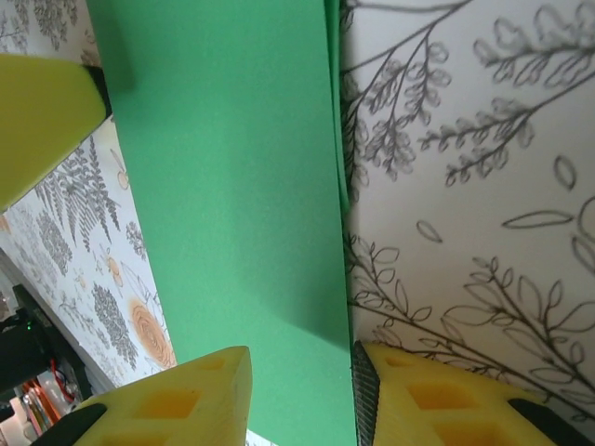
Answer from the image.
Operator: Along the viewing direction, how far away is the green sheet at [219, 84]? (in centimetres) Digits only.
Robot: 9.2
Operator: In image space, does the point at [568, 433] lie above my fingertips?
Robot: no
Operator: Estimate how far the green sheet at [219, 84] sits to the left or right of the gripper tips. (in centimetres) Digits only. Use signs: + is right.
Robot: -2.1
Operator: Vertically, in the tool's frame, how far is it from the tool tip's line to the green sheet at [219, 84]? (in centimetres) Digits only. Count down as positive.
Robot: -6.5
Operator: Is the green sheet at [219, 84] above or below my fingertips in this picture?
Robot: above
